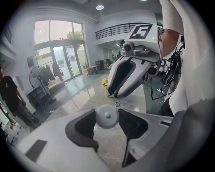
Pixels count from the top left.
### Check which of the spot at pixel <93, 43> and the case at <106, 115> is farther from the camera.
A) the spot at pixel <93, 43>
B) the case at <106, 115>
A) the spot at pixel <93, 43>

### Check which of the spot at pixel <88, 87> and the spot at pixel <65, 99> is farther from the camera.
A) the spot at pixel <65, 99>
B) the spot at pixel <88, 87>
A) the spot at pixel <65, 99>

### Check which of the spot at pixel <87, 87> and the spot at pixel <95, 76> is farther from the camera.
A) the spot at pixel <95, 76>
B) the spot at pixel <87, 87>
A) the spot at pixel <95, 76>

